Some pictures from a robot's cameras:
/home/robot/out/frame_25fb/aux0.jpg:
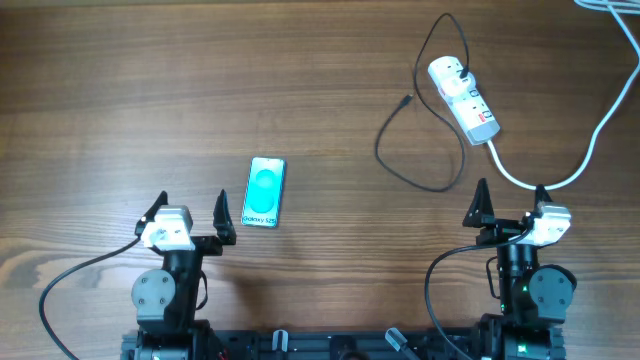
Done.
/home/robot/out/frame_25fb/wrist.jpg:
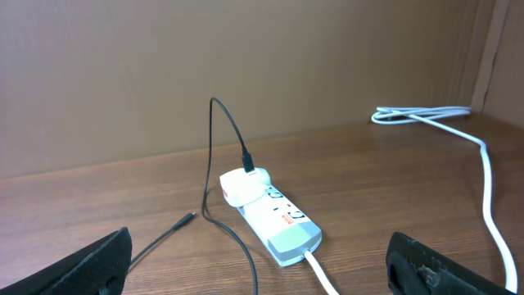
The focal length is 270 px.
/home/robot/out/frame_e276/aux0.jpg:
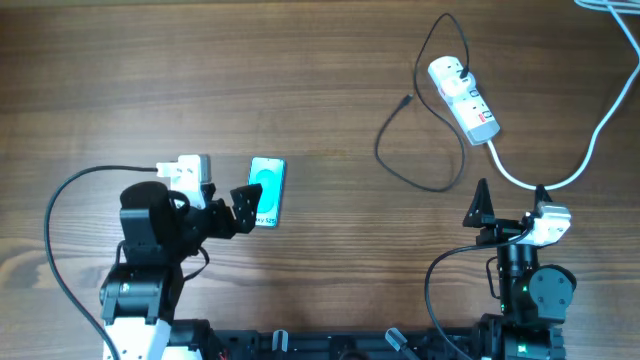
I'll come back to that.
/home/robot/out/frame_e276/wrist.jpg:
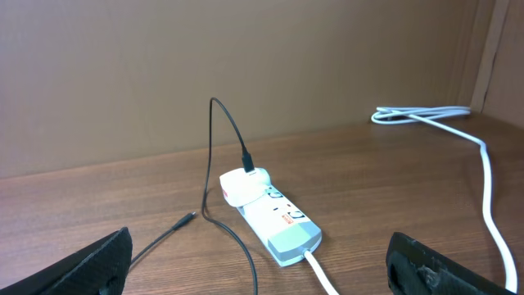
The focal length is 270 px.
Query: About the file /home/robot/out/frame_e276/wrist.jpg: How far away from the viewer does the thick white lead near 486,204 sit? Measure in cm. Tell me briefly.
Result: It's roughly 33.7 centimetres from the lens.
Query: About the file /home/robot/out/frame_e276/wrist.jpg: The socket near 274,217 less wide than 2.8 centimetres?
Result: no
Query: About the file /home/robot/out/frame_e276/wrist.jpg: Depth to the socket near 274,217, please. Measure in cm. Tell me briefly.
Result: 34.3 centimetres.
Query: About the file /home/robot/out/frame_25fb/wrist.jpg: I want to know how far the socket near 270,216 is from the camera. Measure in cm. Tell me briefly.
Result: Looks like 34.7 centimetres.
